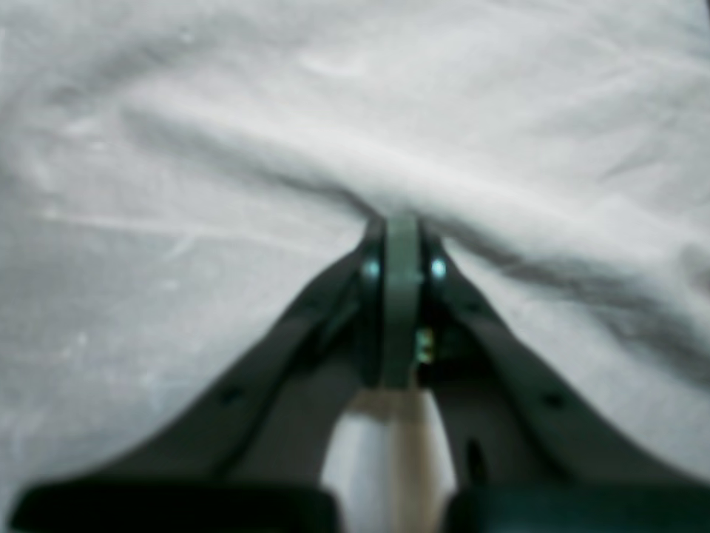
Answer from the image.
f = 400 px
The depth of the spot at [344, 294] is 92 mm.
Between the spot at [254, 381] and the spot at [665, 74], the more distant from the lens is the spot at [665, 74].
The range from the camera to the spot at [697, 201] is 142 mm.
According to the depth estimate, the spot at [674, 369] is 135 mm from the camera.
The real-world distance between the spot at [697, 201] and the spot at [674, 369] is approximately 65 mm.
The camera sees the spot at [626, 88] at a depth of 141 mm.
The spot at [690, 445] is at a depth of 134 mm.
